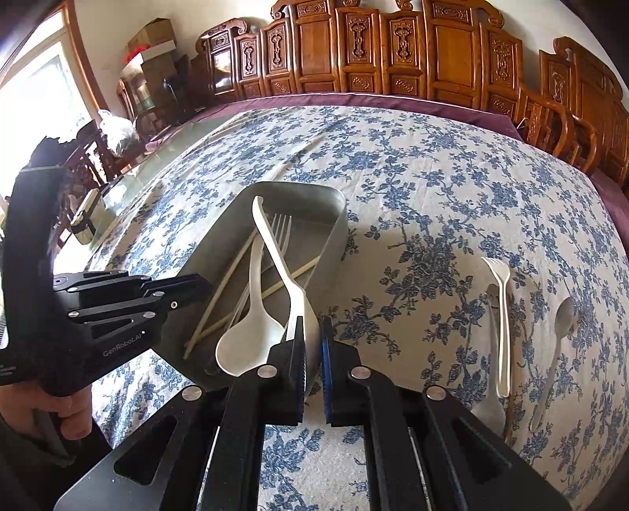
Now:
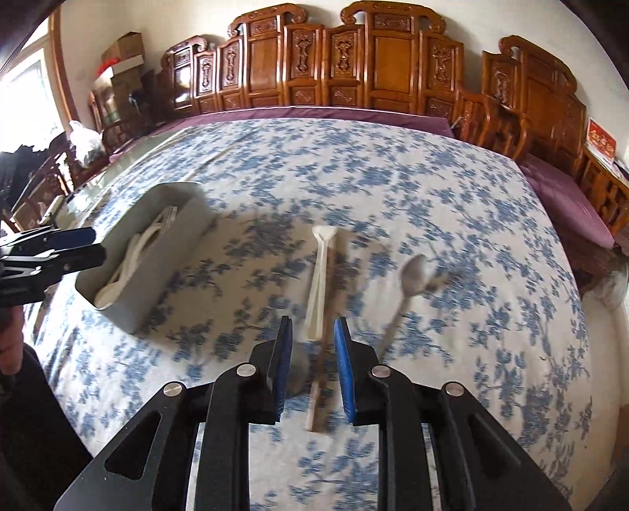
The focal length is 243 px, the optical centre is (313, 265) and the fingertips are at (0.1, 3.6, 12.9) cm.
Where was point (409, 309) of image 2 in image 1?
[561, 351]
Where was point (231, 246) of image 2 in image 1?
[390, 279]
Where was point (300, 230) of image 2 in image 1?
[462, 261]
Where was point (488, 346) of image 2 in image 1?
[599, 378]
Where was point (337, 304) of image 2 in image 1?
[516, 353]
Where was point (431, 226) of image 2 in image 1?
[561, 260]
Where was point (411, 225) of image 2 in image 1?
[548, 259]
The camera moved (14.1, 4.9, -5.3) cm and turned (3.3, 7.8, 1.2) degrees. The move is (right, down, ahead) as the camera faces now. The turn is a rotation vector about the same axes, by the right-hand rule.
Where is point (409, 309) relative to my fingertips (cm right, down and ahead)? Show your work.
In image 1: (561, 351)
Lens distortion: too large to triangulate
Depth by eye ≈ 21.2 cm
Right of the camera ≈ 9.0 cm
Down from the camera ≈ 4.1 cm
Offset = (right, down, depth) - fingertips = (9.0, 4.1, 21.2) - (0.1, 3.6, 12.9) = (8.9, 0.5, 8.3) cm
Between the fingers? no
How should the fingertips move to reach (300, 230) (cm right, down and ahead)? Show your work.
In image 1: (462, 261)
Lens distortion: too large to triangulate
Depth by eye ≈ 28.9 cm
Right of the camera = (x - centre x) * depth / focal length = (300 - 313) * 28.9 / 243 = -1.5 cm
Down from the camera = (y - centre y) * depth / focal length = (230 - 265) * 28.9 / 243 = -4.2 cm
Offset = (right, down, depth) - fingertips = (-1.5, -4.2, 28.9) - (0.1, 3.6, 12.9) = (-1.6, -7.8, 16.0) cm
Between the fingers? no
